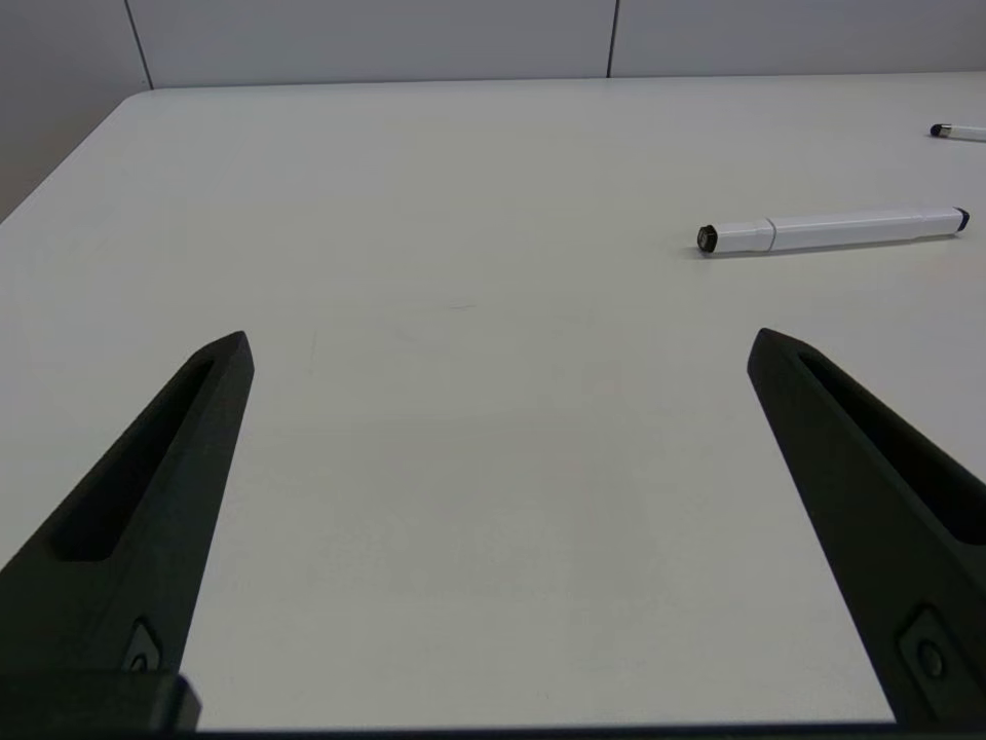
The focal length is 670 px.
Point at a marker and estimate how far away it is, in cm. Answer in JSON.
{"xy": [799, 232], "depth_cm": 35.6}
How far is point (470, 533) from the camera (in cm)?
22.6
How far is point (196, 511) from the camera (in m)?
0.092
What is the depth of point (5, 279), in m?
0.351
